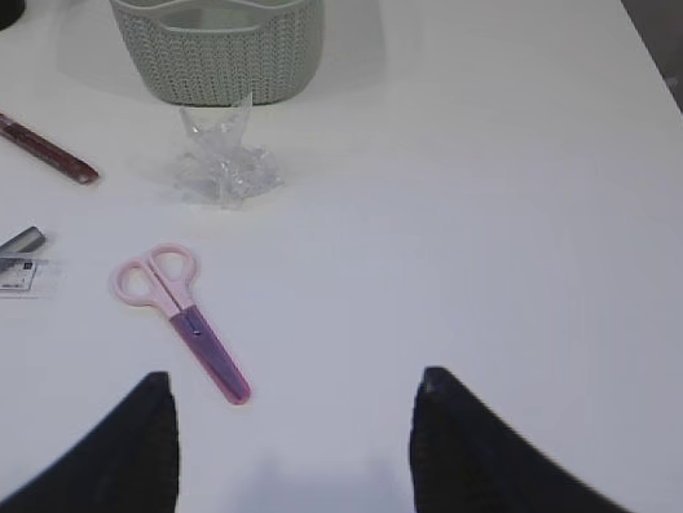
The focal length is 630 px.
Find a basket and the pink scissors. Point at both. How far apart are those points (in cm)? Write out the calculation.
Basket: at (216, 27), depth ≈ 43.7 cm
Pink scissors: at (181, 316), depth ≈ 38.5 cm
Gap across the image ≈ 19.3 cm
Depth gap = 43.7 - 38.5 = 5.2 cm
Straight-line distance = √(gap across the image² + depth gap²) = √(19.3² + 5.2²) = 20.0 cm
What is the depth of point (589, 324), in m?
0.387
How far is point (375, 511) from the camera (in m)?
0.322
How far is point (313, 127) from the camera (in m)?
0.493
